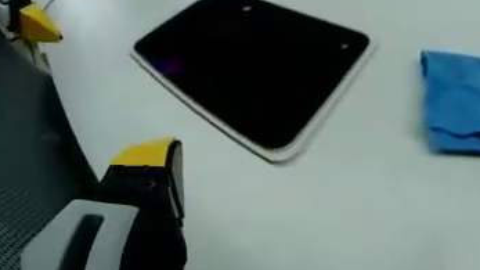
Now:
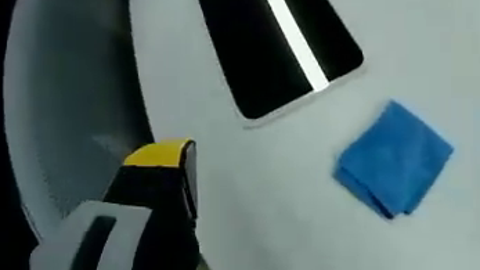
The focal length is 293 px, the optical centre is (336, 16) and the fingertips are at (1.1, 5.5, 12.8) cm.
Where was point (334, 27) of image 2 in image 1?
[322, 28]
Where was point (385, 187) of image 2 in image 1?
out of view
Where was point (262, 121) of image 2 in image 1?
[297, 144]
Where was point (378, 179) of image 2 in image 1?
[477, 115]
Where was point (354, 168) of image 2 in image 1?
[442, 121]
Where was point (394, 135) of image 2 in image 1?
[452, 73]
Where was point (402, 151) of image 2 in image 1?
[471, 83]
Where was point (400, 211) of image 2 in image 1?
out of view
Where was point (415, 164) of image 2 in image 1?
out of view
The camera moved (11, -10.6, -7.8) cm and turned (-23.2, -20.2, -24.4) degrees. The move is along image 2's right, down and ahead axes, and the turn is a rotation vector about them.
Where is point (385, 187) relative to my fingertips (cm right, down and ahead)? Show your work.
Same point in image 1: out of view, so can't triangulate
Depth by eye ≈ 25.2 cm
Right of the camera ≈ 4.8 cm
Down from the camera ≈ 17.0 cm
Offset = (right, down, depth) − fingertips = (4.8, 17.0, 25.2) − (1.1, 5.5, 12.8) = (3.7, 11.5, 12.4) cm
Between the fingers? no
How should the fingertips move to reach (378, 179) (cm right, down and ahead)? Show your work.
Same point in image 1: (477, 115)
Lens distortion: large, but it mostly cancels out here
Without the rotation = (477, 115) rotated by (23.2, 20.2, 24.4) degrees = (568, 82)
Shift in x = 568 − 378 = 190 px
Pixels from centre = 568 − 336 = 232 px
Depth = (focal length × move right − pixels from centre × move ahead) ÷ shift = (293 × 11 − 232 × (-7.8)) ÷ 190 = (3223 − (-1809.6)) ÷ 190 = 5032.6 ÷ 190 = 26.5 cm
Right of the camera ≈ 4.3 cm
Down from the camera ≈ 16.7 cm
Offset = (right, down, depth) − fingertips = (4.3, 16.7, 26.5) − (1.1, 5.5, 12.8) = (3.2, 11.2, 13.7) cm
Between the fingers? no
